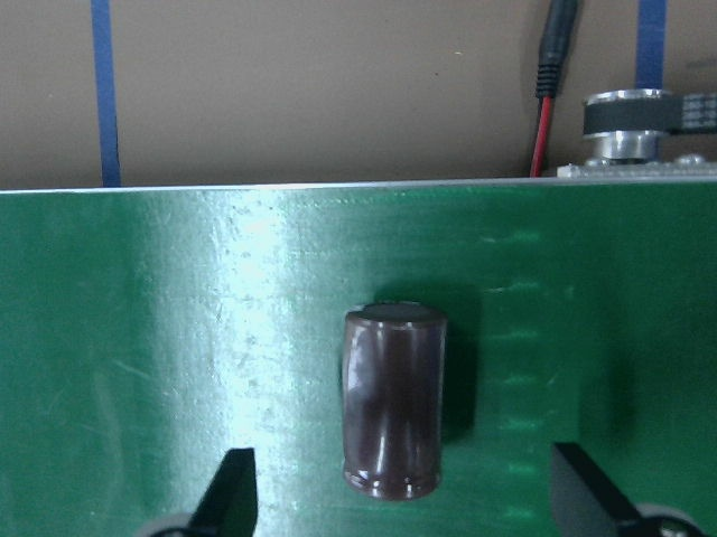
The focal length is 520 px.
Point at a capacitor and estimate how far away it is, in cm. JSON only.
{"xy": [394, 344], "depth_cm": 14.7}
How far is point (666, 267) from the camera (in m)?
0.150
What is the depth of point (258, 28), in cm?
23.2
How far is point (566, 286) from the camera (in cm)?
15.7
